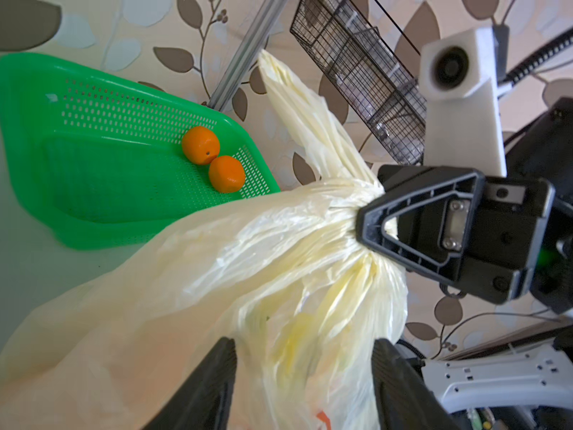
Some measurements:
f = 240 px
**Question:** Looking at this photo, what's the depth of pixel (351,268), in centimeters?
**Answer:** 11.7 centimeters.

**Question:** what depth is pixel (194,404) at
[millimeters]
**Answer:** 65 millimeters.

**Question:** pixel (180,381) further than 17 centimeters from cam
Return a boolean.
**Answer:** False

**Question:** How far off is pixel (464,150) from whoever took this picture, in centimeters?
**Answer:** 15.1 centimeters.

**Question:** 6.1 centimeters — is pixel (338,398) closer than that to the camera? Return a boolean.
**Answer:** False

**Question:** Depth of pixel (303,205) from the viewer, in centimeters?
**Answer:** 11.3 centimeters.

